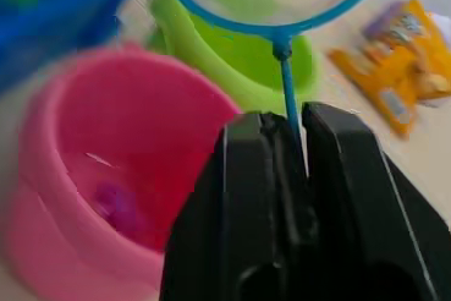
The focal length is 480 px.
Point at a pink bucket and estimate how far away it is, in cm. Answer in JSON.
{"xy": [113, 148], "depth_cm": 26.0}
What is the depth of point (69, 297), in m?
0.22
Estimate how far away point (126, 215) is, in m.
0.26
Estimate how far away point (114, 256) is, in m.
0.17
